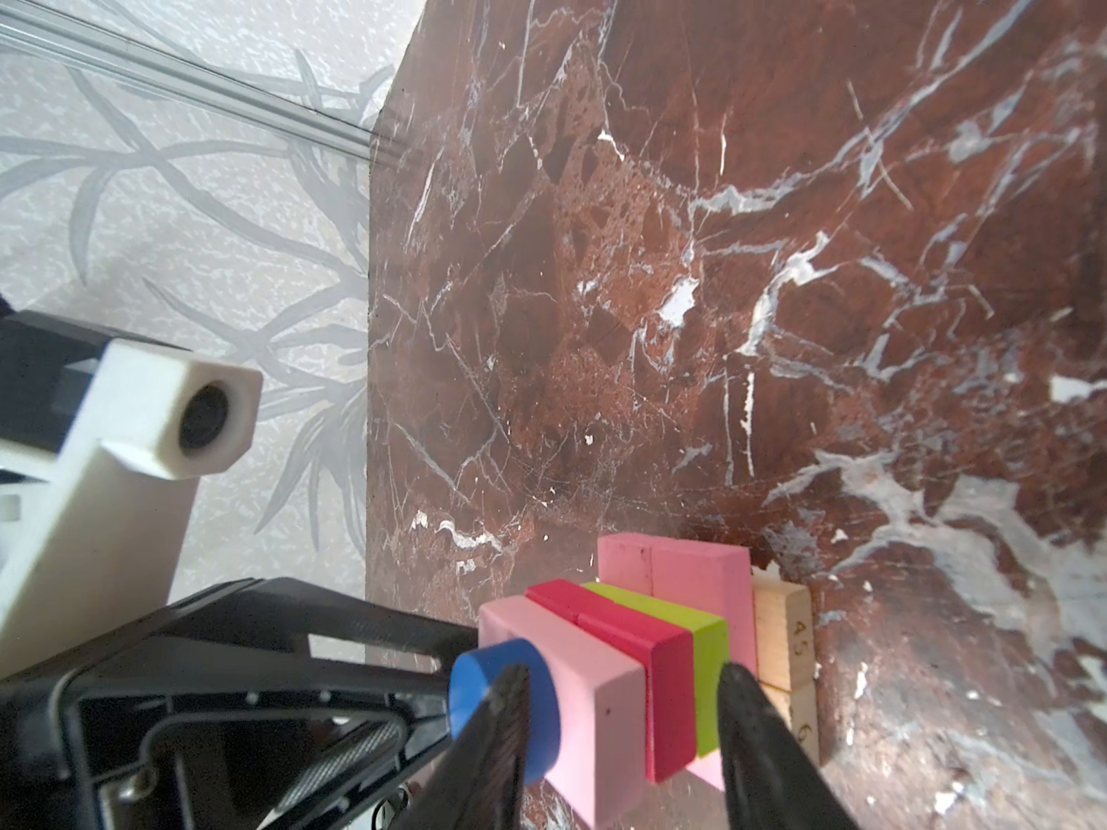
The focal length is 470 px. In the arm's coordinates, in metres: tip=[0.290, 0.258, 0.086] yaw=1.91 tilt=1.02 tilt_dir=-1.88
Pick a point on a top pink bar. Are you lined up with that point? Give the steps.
Top pink bar: at (697, 575)
Going straight down, the gripper lands at: (786, 619)
Gap right in the picture ~ -0.019 m
Gap up in the picture ~ 0.011 m
Picture right, in the arm's axes = (cos(yaw), sin(yaw)) = (cos(1.91), sin(1.91)) = (-0.333, 0.943)
Picture up, in the arm's axes = (-sin(yaw), cos(yaw)) = (-0.943, -0.333)
Move = gap right * picture right + gap up * picture up = -0.019 * (-0.333, 0.943) + 0.011 * (-0.943, -0.333) = (-0.004, -0.022) m
New position = tip + move = (0.290, 0.258) + (-0.004, -0.022) = (0.286, 0.236) m
Length of the move = sqrt((-0.004)**2 + (-0.022)**2) = 0.022 m
Lined up (within 0.02 m)? 0.022 >= 0.02, so no
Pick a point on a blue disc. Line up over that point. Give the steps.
Blue disc: at (479, 664)
Going straight down, the gripper lands at: (786, 619)
Gap right in the picture ~ -0.031 m
Gap up in the picture ~ -0.002 m
Picture right, in the arm's axes = (cos(yaw), sin(yaw)) = (cos(1.91), sin(1.91)) = (-0.333, 0.943)
Picture up, in the arm's axes = (-sin(yaw), cos(yaw)) = (-0.943, -0.333)
Move = gap right * picture right + gap up * picture up = -0.031 * (-0.333, 0.943) + (-0.002) * (-0.943, -0.333) = (0.012, -0.029) m
New position = tip + move = (0.290, 0.258) + (0.012, -0.029) = (0.302, 0.229) m
Length of the move = sqrt(0.012**2 + (-0.029)**2) = 0.031 m
Lined up before moving (within 0.02 m)? 0.031 >= 0.02, so no
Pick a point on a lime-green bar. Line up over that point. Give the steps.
Lime-green bar: at (706, 626)
Going straight down, the gripper lands at: (786, 619)
Gap right in the picture ~ -0.007 m
Gap up in the picture ~ 0.001 m
Picture right, in the arm's axes = (cos(yaw), sin(yaw)) = (cos(1.91), sin(1.91)) = (-0.333, 0.943)
Picture up, in the arm's axes = (-sin(yaw), cos(yaw)) = (-0.943, -0.333)
Move = gap right * picture right + gap up * picture up = -0.007 * (-0.333, 0.943) + 0.001 * (-0.943, -0.333) = (0.001, -0.007) m
New position = tip + move = (0.290, 0.258) + (0.001, -0.007) = (0.291, 0.251) m
Length of the move = sqrt(0.001**2 + (-0.007)**2) = 0.007 m
Lined up before moving (within 0.02 m)? 0.007 < 0.02, so yes
